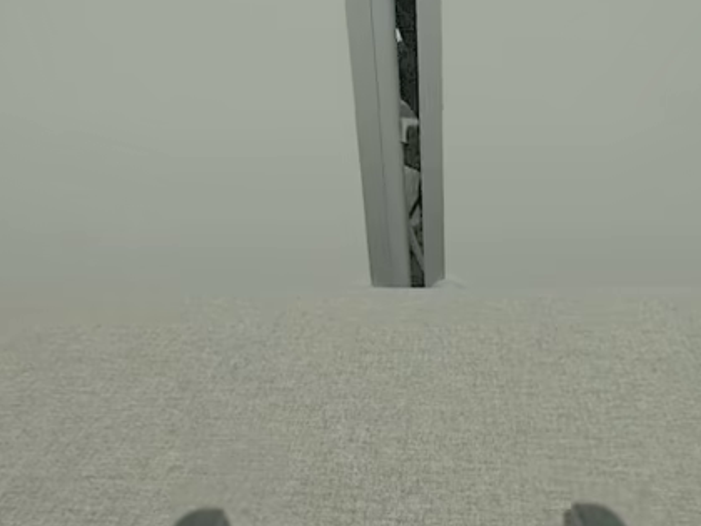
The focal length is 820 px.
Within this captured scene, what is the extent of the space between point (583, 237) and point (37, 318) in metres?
0.455

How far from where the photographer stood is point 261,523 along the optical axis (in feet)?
0.799

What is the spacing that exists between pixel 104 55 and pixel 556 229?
0.383 metres

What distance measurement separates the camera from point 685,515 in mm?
236

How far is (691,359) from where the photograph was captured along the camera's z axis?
1.082ft

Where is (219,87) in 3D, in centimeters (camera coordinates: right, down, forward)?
(-10.3, -13.2, 69.5)

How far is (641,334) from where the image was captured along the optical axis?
357 millimetres

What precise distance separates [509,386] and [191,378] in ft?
0.423

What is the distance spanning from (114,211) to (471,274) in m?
0.312

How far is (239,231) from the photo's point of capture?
28.99 inches

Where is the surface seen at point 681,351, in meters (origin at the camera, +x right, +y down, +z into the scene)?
(0.136, 0.035, 0.337)

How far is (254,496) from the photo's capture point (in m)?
0.257

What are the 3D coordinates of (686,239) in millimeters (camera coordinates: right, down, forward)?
(275, -19, 691)

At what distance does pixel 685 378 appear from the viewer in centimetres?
31.5

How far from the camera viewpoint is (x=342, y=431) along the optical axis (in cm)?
29.1

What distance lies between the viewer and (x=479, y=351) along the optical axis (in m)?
0.347
